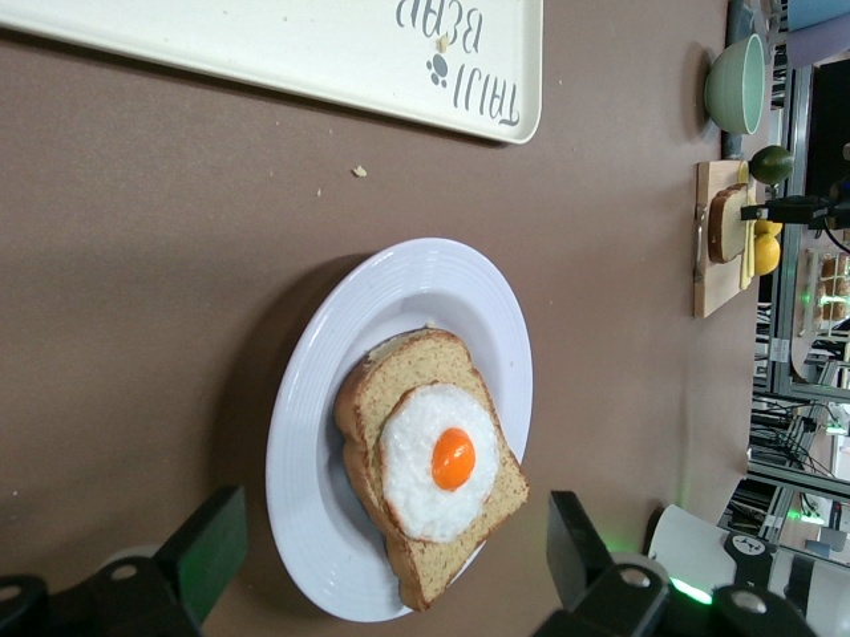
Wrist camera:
### how much sideways and how much vertical for the gripper to target the tray seen at (456, 65)
Report lengths in millimetres.
right: 28 mm, up: 216 mm

### Along the approach direction, how far is the egg slice past the fingertips, in millimetres?
128 mm

### what's the side-to-side gap from the fingers to the plate seen at (434, 282)
Report lengths in millimetres.
right: 13 mm

### how far is the egg slice off the gripper centerline, left or right, in millimetres?
right: 16 mm

### Is the gripper going to be short of the plate seen at (434, 282) even after moving 70 mm in the direction it points?
yes

